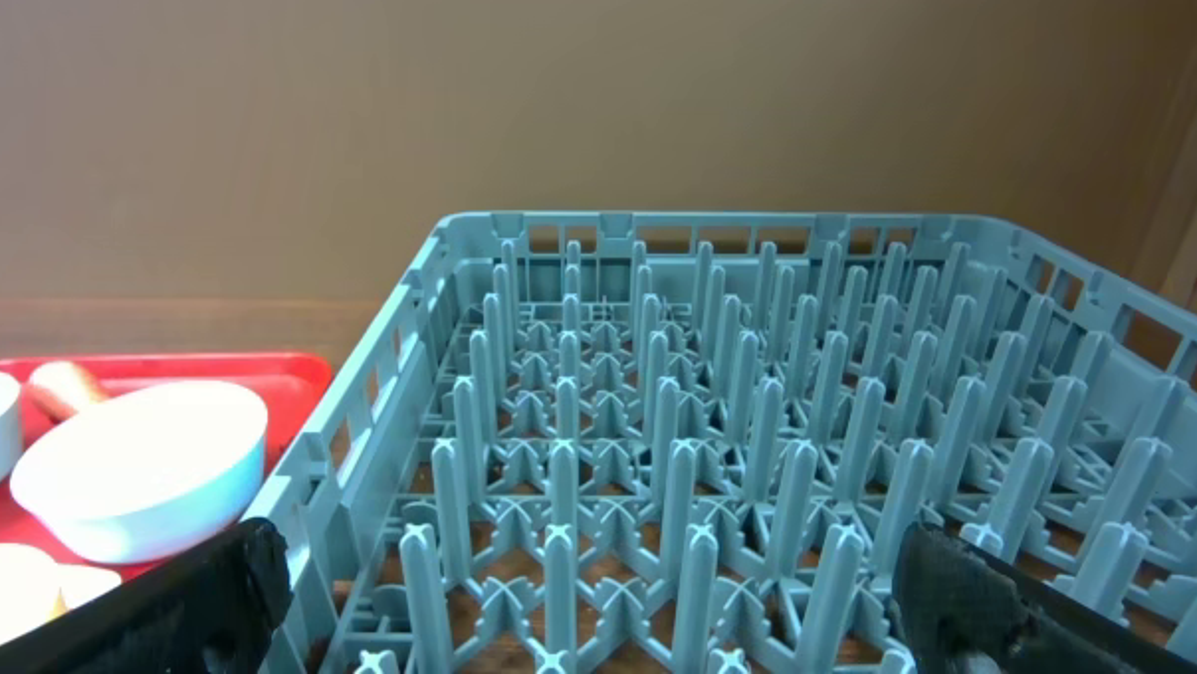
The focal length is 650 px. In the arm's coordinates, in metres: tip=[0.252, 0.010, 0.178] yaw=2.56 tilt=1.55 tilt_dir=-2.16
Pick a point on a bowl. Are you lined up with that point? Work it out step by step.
Bowl: at (135, 476)
Where the gripper would land, going straight down: below the image
Gap right in the image ~ -0.246 m
Gap up in the image ~ 0.202 m
Image right, in the arm's axes = (cos(yaw), sin(yaw)) = (cos(2.56), sin(2.56)) = (-0.836, 0.549)
Image up, in the arm's axes = (-sin(yaw), cos(yaw)) = (-0.549, -0.836)
Move = gap right * image right + gap up * image up = -0.246 * (-0.836, 0.549) + 0.202 * (-0.549, -0.836) = (0.095, -0.304) m
New position = tip + move = (0.252, 0.010) + (0.095, -0.304) = (0.347, -0.294) m
Length of the move = sqrt(0.095**2 + (-0.304)**2) = 0.318 m
Lined up (within 0.02 m)? 0.318 >= 0.02, so no
